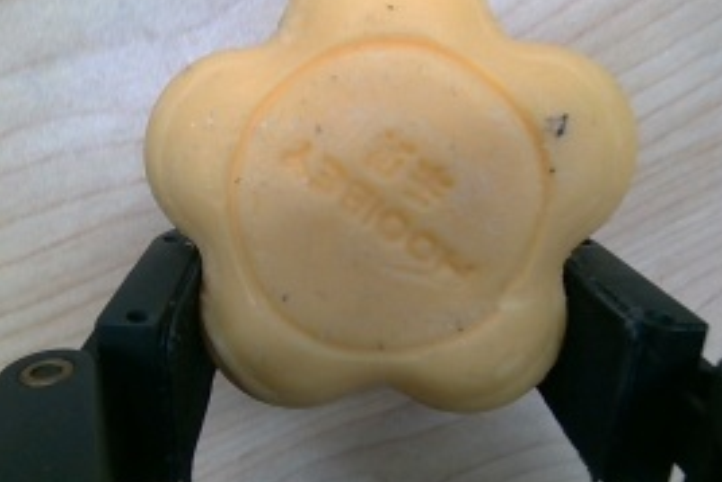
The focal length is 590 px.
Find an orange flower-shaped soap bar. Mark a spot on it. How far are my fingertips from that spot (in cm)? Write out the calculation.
Where the fingertips would meet: pixel (363, 292), depth ≈ 11.2 cm
Orange flower-shaped soap bar: pixel (391, 154), depth ≈ 7.0 cm
Ahead = object depth - fingertip depth = 7.0 - 11.2 = -4.2 cm
Right of the fingertips ≈ -0.1 cm
Down from the fingertips ≈ -1.9 cm
Total distance = √(ahead² + right² + down²) = √((-4.2)² + (-0.1)² + (-1.9)²) = 4.6 cm
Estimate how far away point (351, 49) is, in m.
0.069
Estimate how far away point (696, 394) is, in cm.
7.2
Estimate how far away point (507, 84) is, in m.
0.069
